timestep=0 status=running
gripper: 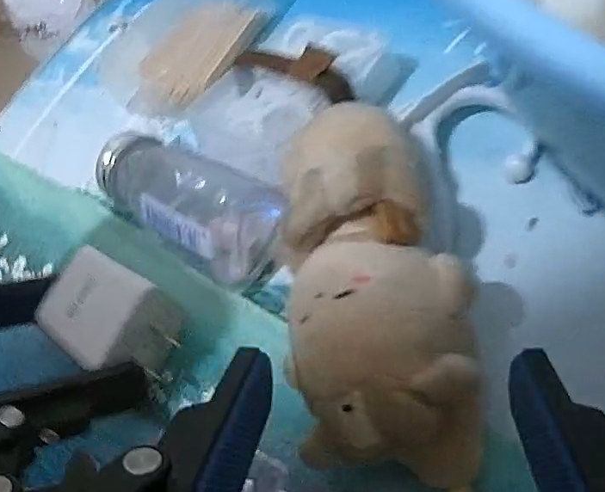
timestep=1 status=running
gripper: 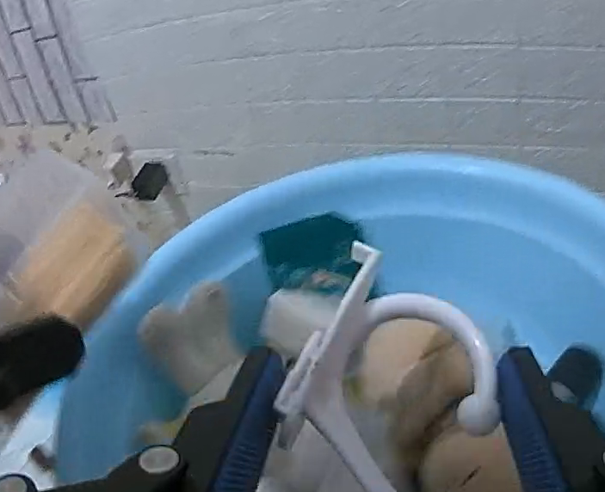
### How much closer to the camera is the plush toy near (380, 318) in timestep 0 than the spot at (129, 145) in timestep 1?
83.7 cm

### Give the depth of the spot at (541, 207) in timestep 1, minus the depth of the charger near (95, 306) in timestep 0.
5.4 cm

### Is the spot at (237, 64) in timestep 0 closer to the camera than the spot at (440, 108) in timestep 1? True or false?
true

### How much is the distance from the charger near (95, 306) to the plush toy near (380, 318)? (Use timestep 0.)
10.5 cm

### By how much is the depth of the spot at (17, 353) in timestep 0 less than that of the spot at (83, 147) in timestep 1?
79.7 cm

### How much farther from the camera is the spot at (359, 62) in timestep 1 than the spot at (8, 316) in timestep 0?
48.8 cm

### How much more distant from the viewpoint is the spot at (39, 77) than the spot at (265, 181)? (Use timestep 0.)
14.8 cm

